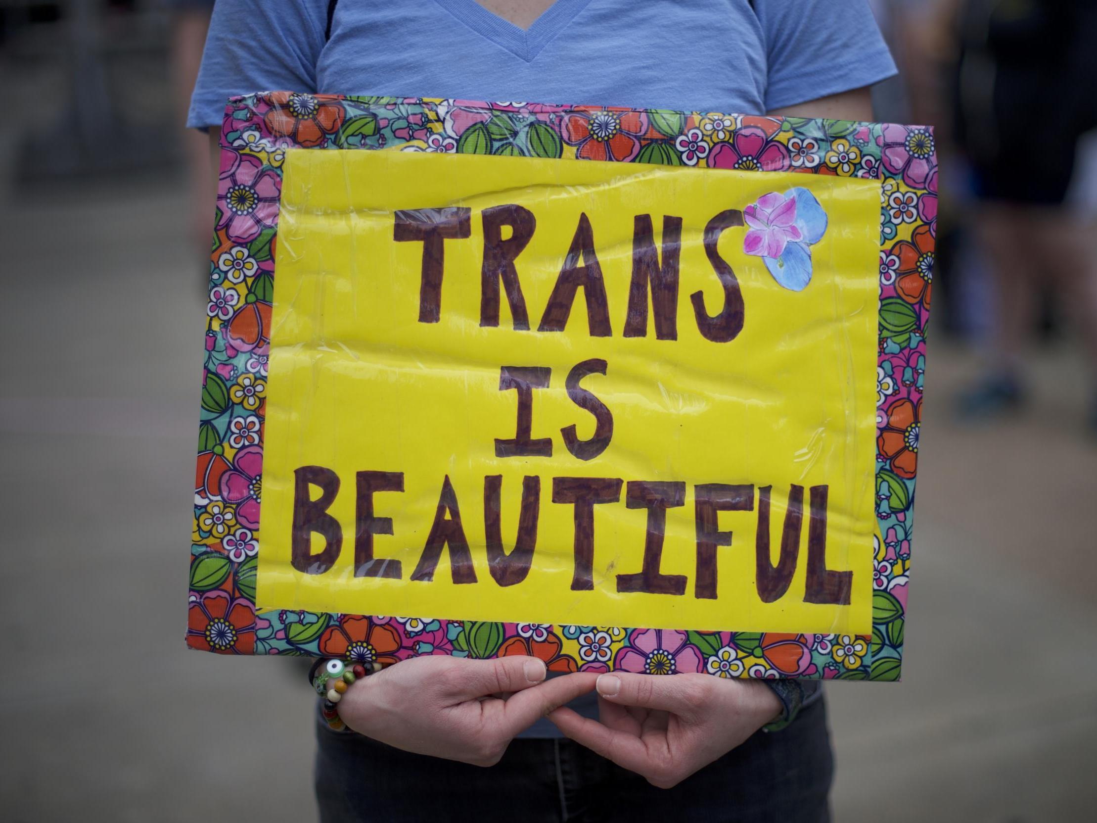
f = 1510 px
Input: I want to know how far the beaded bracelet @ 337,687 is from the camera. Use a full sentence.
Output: The picture puts the beaded bracelet @ 337,687 at a depth of 936 millimeters.
